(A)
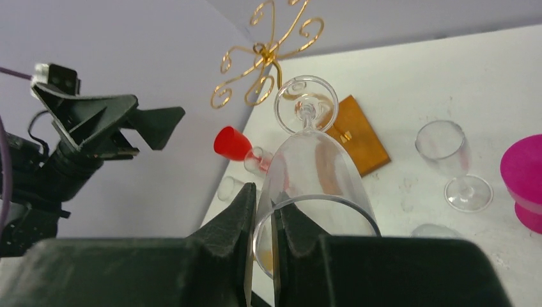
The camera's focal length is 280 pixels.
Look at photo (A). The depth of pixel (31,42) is 592 millimeters.
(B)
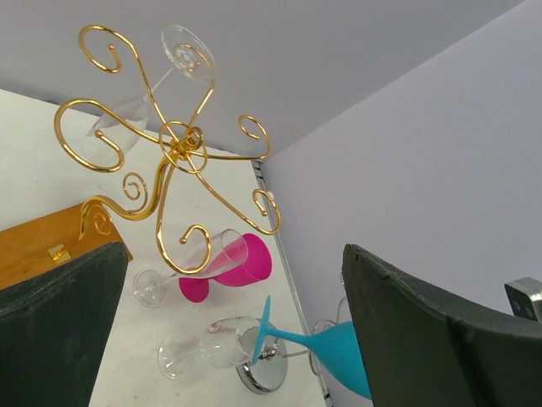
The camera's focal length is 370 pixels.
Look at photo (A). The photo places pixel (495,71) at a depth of 521 millimeters.
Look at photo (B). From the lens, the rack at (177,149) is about 348 millimeters away.
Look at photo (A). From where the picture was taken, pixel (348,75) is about 766 millimeters away.
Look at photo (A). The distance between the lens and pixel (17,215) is 347 millimeters.
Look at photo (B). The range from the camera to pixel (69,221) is 539 millimeters.
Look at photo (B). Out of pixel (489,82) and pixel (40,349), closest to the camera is pixel (40,349).
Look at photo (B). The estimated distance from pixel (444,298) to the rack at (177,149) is 298 millimeters.
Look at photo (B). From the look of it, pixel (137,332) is 572 millimeters from the camera.
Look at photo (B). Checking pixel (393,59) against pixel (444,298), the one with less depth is pixel (444,298).
